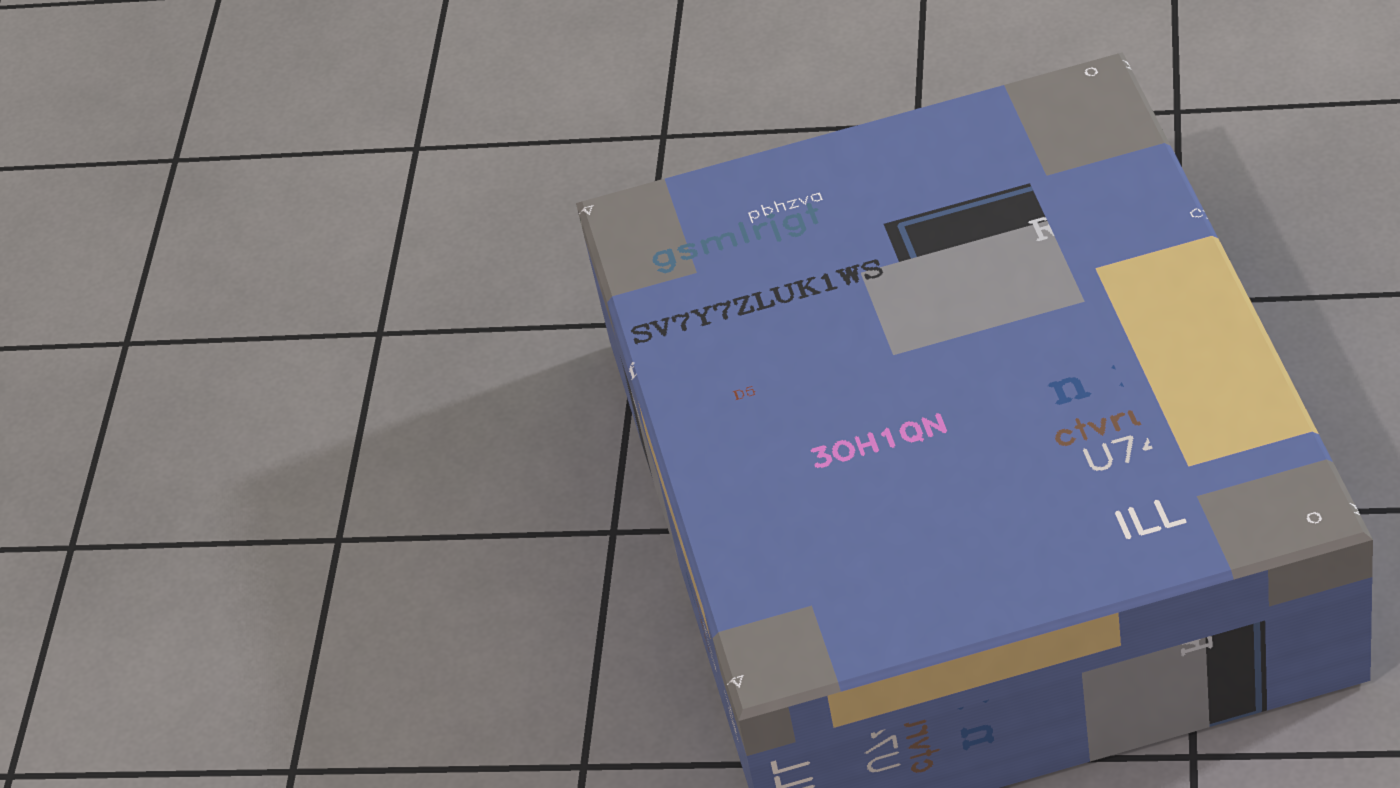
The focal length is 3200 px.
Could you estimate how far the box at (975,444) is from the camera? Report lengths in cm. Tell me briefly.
Around 37.3 cm.
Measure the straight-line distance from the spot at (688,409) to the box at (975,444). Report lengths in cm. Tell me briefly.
Somewhere around 3.5 cm.
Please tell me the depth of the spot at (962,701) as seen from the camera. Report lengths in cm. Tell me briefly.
Looks like 36.0 cm.
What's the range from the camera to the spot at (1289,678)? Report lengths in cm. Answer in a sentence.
It's 37.2 cm away.
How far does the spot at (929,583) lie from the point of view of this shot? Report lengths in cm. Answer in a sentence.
That's 36.1 cm.
